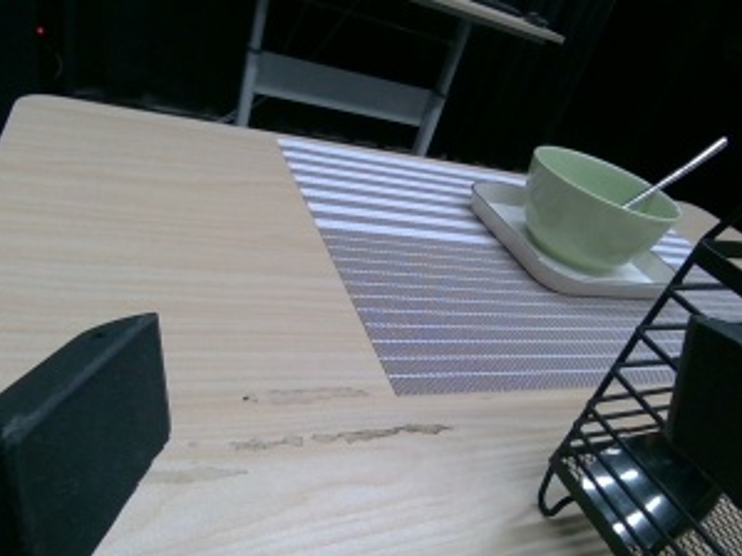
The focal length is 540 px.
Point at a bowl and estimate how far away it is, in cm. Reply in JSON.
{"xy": [591, 232], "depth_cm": 39.1}
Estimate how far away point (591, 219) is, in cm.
38.5
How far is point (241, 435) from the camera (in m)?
0.21
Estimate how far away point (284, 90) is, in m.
1.75
